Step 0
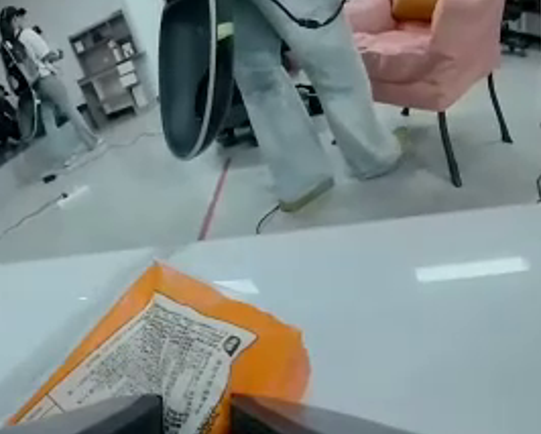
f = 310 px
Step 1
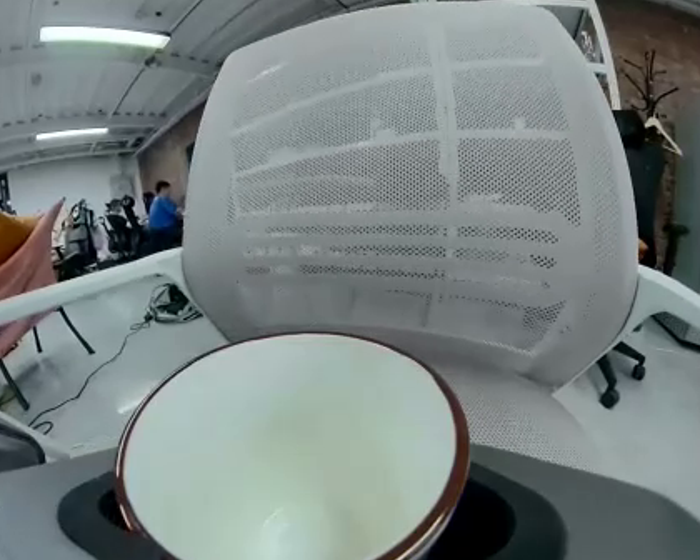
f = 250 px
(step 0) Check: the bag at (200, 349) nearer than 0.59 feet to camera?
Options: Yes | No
Yes
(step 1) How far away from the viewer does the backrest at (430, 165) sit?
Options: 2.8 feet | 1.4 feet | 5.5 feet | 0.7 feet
0.7 feet
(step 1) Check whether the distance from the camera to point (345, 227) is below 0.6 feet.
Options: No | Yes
No
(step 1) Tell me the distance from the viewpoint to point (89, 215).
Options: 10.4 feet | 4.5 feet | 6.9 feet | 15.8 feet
6.9 feet
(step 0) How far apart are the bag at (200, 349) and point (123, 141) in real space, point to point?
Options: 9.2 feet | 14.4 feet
9.2 feet
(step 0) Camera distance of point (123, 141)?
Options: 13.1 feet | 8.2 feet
8.2 feet
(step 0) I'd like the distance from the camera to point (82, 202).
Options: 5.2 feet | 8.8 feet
5.2 feet
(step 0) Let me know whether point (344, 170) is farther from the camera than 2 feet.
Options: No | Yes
Yes
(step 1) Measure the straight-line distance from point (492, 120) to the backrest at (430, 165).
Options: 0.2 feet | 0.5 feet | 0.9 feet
0.2 feet
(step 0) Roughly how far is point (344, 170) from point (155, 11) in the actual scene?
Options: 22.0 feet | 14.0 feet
14.0 feet
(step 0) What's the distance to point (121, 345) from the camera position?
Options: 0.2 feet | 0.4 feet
0.4 feet
